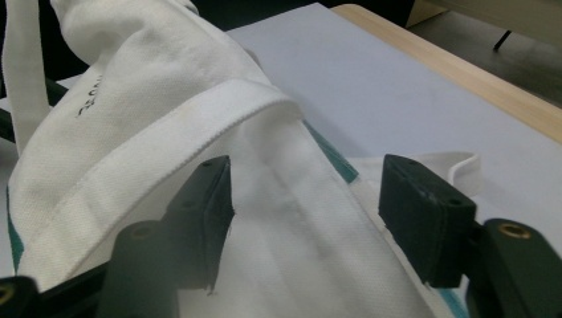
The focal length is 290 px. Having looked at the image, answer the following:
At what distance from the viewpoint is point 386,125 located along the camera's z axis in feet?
0.92

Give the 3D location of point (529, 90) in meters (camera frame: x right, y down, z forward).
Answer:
(1.116, -0.304, 1.282)

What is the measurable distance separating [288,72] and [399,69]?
0.434 ft

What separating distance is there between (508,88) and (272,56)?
284mm

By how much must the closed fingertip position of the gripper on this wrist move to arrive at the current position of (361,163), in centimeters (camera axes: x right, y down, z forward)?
(6.1, -0.2, 13.9)

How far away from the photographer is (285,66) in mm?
362

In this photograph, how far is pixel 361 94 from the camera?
31.5 cm

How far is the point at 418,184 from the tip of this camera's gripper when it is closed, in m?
0.04

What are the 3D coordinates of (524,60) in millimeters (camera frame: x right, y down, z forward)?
(1219, -492, 1431)

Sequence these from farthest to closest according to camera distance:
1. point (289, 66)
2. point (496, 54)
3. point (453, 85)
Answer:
point (496, 54)
point (289, 66)
point (453, 85)

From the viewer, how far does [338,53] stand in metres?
0.37

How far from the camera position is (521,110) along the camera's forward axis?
30.3 cm

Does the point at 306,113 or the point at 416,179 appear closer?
the point at 416,179

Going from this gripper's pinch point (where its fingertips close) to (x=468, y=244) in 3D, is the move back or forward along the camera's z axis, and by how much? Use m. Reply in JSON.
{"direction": "back", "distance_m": 0.045}

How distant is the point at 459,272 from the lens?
7.1 centimetres

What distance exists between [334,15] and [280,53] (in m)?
0.13

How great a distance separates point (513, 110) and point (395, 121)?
0.446ft

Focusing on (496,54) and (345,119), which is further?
(496,54)

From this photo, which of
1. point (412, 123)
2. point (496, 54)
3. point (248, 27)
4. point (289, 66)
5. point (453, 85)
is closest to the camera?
point (412, 123)

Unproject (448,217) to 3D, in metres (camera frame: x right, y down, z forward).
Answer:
(0.039, 0.014, 0.066)

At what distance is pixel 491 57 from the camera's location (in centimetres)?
146.4

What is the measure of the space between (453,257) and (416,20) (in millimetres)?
1905

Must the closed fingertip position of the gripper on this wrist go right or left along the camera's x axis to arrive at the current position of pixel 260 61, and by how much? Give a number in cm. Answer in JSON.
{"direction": "left", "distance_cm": 3.5}

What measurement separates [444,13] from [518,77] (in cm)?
67.2

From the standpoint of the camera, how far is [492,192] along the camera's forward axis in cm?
22.4

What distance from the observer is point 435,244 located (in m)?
0.07

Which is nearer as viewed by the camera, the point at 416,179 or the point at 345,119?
the point at 416,179
